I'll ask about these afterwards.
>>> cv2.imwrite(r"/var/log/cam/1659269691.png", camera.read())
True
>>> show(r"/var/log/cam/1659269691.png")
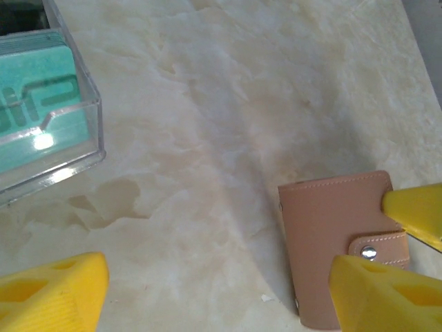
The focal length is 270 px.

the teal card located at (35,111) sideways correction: Left 8.4 centimetres.
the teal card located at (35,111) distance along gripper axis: 5.1 centimetres.
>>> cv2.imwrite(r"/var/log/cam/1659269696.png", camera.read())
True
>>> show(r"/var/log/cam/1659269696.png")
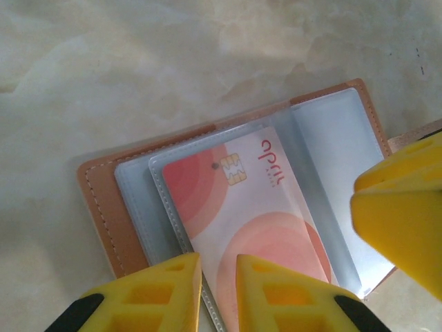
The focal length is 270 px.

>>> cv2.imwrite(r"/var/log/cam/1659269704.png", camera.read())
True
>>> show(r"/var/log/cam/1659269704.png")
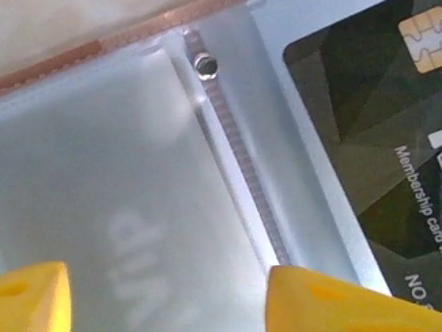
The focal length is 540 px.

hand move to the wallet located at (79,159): Left 2.0 centimetres, up 0.7 centimetres and forward 3.2 centimetres.
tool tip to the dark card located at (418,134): 5.7 centimetres.
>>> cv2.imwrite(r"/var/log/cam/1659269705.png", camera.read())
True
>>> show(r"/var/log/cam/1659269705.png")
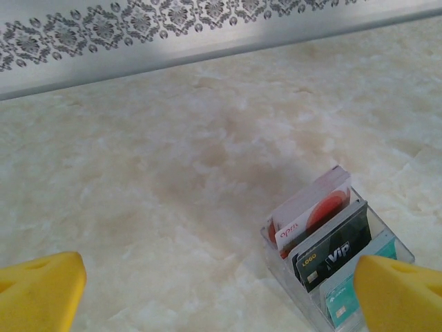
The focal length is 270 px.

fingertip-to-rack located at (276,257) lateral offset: Right 5.4 centimetres.
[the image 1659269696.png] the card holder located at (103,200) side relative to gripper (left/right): Left.
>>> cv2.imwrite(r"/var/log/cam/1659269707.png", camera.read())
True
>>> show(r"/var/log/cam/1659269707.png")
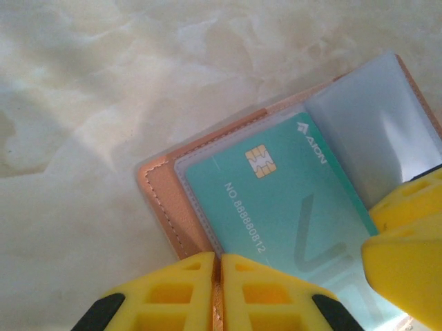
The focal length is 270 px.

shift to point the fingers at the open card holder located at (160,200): Left 2.1 centimetres and up 2.0 centimetres.
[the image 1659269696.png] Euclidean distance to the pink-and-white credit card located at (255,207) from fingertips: 2.9 centimetres.
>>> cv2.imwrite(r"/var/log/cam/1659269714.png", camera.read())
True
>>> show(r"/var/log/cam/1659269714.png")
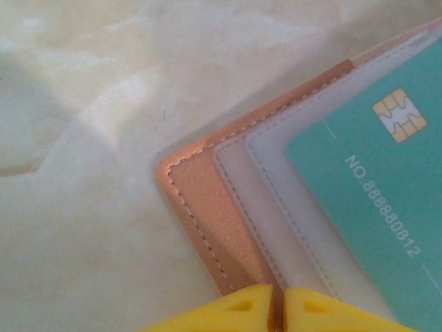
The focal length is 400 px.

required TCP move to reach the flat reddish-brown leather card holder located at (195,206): Left 2.0 centimetres, up 1.9 centimetres and forward 1.3 centimetres.
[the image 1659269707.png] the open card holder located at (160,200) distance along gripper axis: 1.2 centimetres.
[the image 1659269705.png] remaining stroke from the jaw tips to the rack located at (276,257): 12.0 centimetres.
